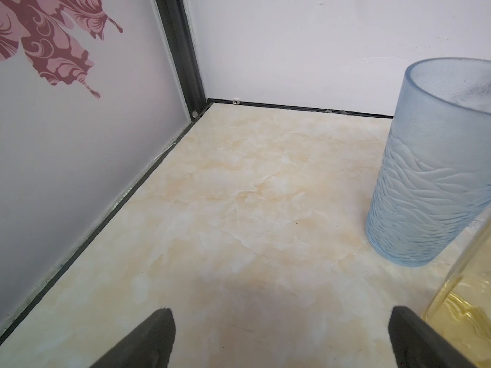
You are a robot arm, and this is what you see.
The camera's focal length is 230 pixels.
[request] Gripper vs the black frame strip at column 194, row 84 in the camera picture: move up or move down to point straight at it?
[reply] Up.
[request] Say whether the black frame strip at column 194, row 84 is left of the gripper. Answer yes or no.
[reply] Yes.
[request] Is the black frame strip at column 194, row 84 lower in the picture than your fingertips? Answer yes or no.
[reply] No.
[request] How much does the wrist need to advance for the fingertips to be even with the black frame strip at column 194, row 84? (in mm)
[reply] ~415 mm.
